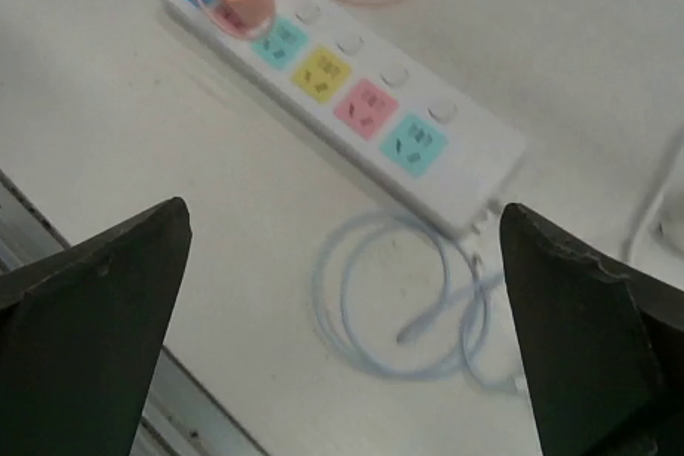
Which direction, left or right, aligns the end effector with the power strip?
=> right
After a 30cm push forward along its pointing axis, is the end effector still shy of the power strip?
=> no
